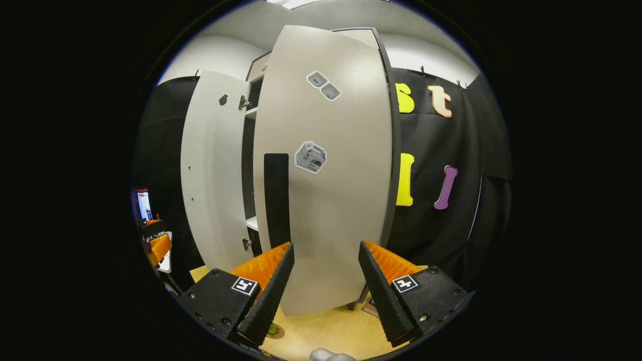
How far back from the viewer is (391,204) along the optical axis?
11.65 inches

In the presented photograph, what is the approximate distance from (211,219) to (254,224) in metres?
0.17

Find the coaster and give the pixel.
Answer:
(274, 331)

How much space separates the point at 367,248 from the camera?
0.408 feet

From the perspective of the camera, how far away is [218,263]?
384 millimetres

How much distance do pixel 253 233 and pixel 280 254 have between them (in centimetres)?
49.9

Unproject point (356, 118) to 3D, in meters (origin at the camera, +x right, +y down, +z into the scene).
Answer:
(0.065, -0.158, 0.245)

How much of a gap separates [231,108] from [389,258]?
57.5 centimetres

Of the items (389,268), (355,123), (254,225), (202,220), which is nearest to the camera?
(389,268)

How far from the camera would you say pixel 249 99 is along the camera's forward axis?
1.297 ft

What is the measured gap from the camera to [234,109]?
36.3 cm

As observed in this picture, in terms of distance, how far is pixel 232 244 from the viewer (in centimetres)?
45.3

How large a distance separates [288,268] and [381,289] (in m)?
0.09

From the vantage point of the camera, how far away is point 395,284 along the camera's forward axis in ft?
0.21

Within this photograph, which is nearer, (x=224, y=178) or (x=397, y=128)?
(x=397, y=128)

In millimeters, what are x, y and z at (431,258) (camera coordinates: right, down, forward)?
(751, 513, 701)

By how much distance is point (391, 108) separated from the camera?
0.24m

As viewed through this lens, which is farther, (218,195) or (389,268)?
(218,195)
